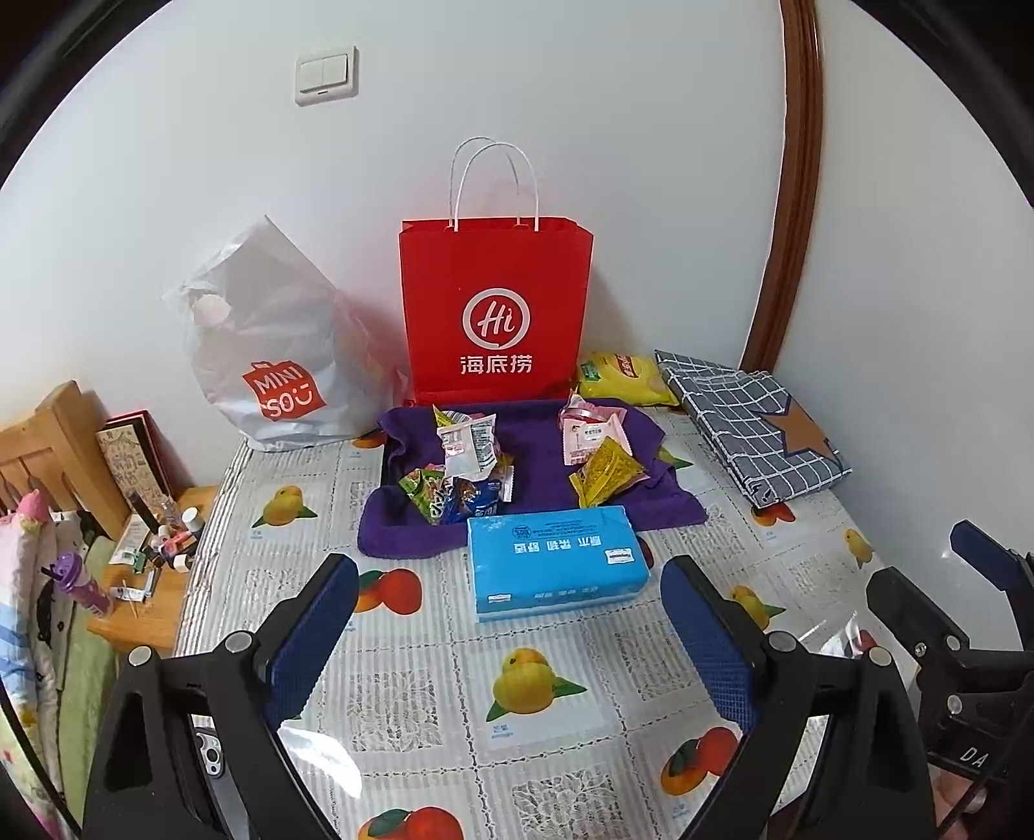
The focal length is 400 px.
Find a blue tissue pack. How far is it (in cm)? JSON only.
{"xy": [556, 563], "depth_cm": 32.6}
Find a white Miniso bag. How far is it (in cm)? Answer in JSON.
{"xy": [278, 362], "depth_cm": 39.6}
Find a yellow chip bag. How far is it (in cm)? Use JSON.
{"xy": [621, 378], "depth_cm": 59.5}
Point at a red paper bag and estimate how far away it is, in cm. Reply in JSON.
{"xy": [495, 314], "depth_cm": 47.0}
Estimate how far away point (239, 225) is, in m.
0.41
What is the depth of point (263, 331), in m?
0.35
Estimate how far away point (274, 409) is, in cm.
44.4
